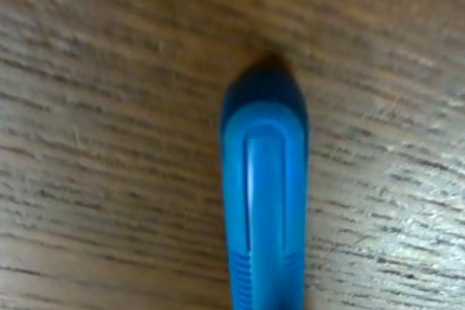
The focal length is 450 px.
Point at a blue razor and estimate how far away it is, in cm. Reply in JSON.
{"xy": [265, 113], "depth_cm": 5.2}
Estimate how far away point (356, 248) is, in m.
0.075
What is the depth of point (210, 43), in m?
0.052
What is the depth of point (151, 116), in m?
0.058
